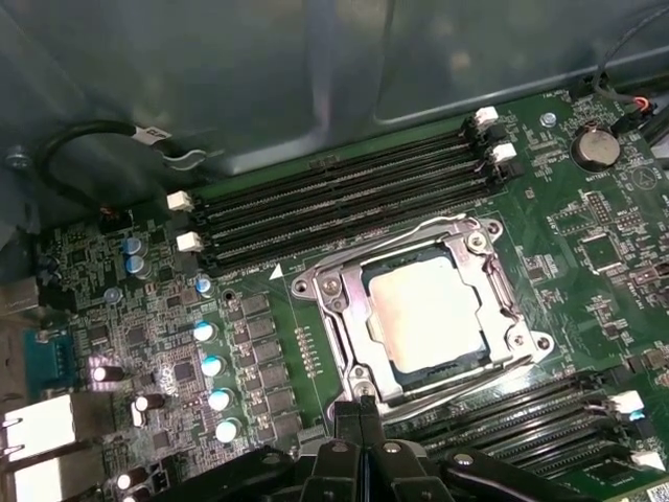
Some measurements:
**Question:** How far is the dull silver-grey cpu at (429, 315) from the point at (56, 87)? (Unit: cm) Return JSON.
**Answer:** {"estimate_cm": 15.7}

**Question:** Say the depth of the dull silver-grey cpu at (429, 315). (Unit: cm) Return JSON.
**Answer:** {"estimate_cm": 17.6}

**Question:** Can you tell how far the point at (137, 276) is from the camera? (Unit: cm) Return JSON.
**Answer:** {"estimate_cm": 18.6}

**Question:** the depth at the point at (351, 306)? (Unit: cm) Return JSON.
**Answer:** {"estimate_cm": 17.9}

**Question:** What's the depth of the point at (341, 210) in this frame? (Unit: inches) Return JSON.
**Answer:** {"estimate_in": 7.7}

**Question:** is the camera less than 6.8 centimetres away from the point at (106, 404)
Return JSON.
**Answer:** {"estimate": false}

